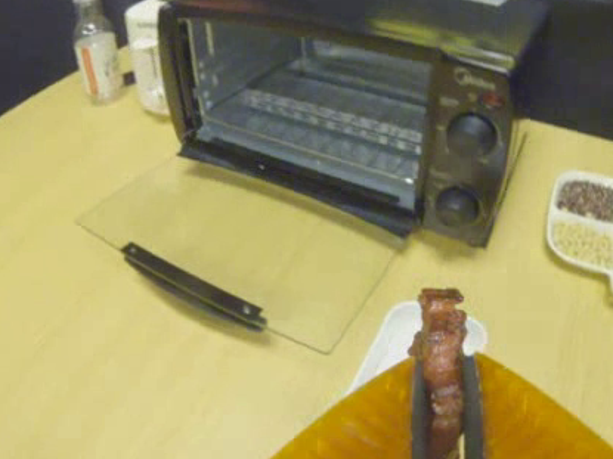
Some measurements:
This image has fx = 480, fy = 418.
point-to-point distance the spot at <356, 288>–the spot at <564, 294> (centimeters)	17
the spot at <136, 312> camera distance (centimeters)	38
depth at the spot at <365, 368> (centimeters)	32
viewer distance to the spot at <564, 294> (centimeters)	35
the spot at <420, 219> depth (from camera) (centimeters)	39
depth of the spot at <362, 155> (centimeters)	45
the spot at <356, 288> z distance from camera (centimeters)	38
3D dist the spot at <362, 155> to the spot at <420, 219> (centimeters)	10
